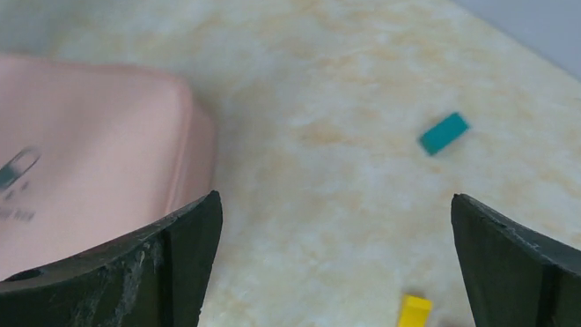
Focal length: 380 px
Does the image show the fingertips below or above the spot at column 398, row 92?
below

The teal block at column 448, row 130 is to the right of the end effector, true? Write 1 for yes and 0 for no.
1

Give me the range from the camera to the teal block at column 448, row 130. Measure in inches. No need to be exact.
16

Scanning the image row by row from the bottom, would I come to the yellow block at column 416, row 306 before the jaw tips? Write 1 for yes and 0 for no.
1

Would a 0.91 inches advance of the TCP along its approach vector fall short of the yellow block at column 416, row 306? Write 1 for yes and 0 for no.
1

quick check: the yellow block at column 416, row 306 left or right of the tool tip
right

